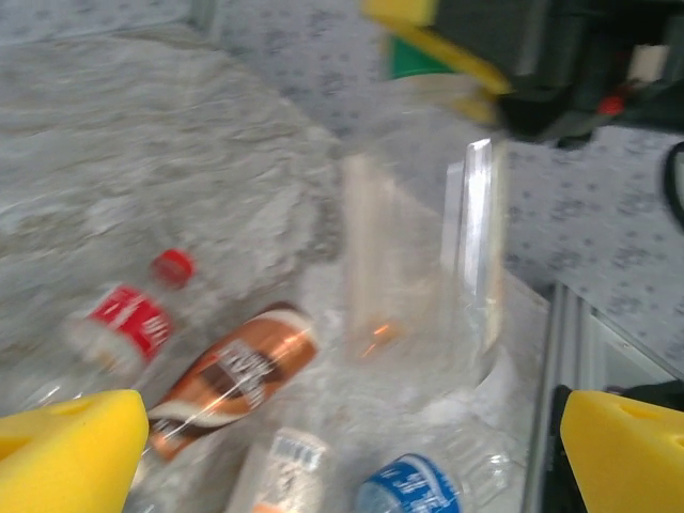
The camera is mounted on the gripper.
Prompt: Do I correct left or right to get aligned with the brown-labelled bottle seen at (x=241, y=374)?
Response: left

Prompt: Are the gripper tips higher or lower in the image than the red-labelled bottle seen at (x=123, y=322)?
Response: lower

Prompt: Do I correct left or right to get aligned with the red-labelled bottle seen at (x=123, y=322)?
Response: left

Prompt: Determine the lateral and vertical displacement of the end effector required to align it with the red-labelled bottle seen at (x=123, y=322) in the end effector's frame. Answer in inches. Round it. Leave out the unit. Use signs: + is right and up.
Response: -6, -3

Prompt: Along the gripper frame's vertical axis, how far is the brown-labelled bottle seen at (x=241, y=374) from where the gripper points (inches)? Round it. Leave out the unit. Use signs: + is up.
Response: -5

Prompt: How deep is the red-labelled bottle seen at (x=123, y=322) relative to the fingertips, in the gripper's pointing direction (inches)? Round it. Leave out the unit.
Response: 6

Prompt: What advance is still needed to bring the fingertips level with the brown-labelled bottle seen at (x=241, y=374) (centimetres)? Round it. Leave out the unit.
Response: 15

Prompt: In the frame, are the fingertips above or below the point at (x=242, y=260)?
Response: below

